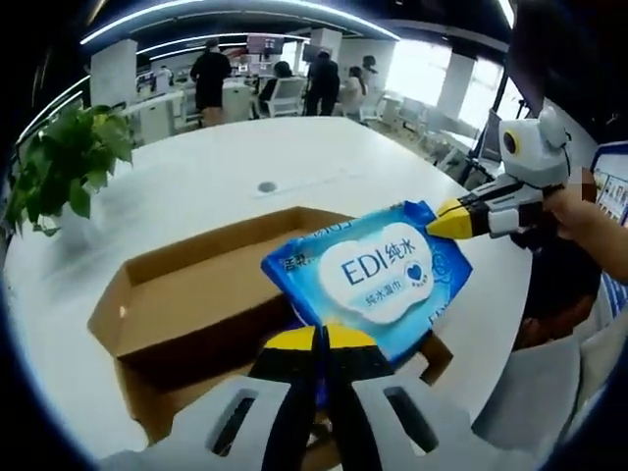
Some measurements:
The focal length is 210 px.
Q: If I'm looking through this camera, how far away is the surface at (293, 258), in inches? Tell me briefly.
A: About 5.4 in.
Q: whether the surface at (430, 132) is farther from the viewer than the surface at (397, 176)
Answer yes or no.
A: Yes.
Q: I'd like the distance from the camera to the surface at (363, 161). [inches] Tell me briefly.
A: Depth: 24.6 in.
Q: Find out if the surface at (365, 63) is farther than 50 in from the camera
Answer yes or no.
A: Yes.
Q: How far does the surface at (385, 374) sit from the surface at (365, 63), in inches? Tell me briefly.
A: Best guess: 147.2 in.
